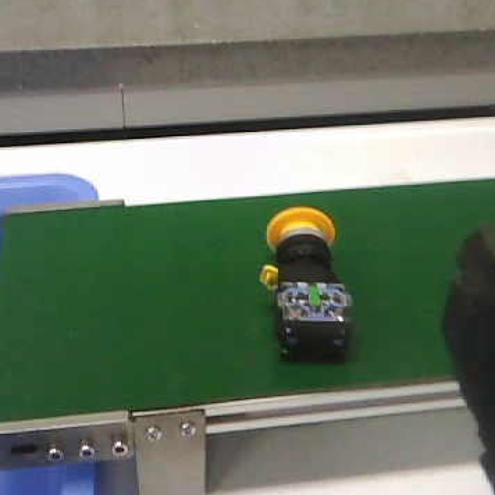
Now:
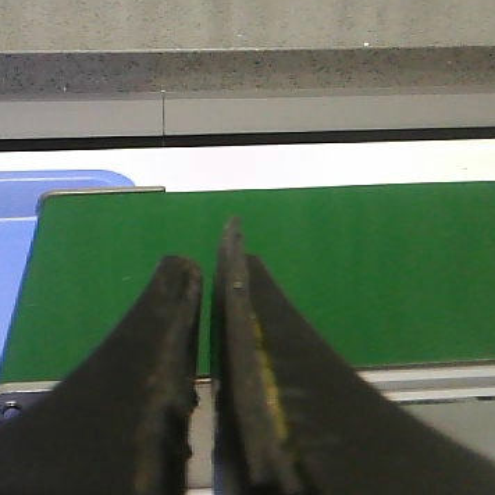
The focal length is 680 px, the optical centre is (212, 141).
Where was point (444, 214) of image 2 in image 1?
[394, 221]
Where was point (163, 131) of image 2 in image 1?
[124, 123]
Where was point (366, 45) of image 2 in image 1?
[322, 33]
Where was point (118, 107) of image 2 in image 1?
[77, 102]
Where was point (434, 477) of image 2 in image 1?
on the gripper
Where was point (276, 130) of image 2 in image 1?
[235, 118]
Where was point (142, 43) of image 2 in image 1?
[98, 38]
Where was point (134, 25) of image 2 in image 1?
[89, 16]
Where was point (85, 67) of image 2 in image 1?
[40, 64]
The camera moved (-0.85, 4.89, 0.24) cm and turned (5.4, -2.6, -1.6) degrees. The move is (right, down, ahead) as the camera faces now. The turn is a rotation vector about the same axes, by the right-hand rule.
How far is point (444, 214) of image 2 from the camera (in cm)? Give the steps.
Match in image 1: (394, 221)
Lens distortion: small
With the camera's turn undone = (394, 221) rotated by (-5.4, 2.6, 1.6) degrees = (427, 294)
Shift in y = 294 − 214 = 80 px
Pixels from centre = 294 − 141 = 153 px
Depth = (focal length × move down − pixels from centre × move ahead) / shift = (680 × 4.89 − 153 × 0.24) / 80 = (3325.2 − 36.72) / 80 = 3288.48 / 80 = 41.1 cm
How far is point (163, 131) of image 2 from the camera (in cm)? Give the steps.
Match in image 1: (124, 123)
Lens distortion: small
With the camera's turn undone = (124, 123) rotated by (-5.4, 2.6, 1.6) degrees = (155, 185)
Shift in y = 185 − 131 = 54 px
Pixels from centre = 185 − 141 = 44 px
Depth = (focal length × move down − pixels from centre × move ahead) / shift = (680 × 4.89 − 44 × 0.24) / 54 = (3325.2 − 10.56) / 54 = 3314.64 / 54 = 61.4 cm
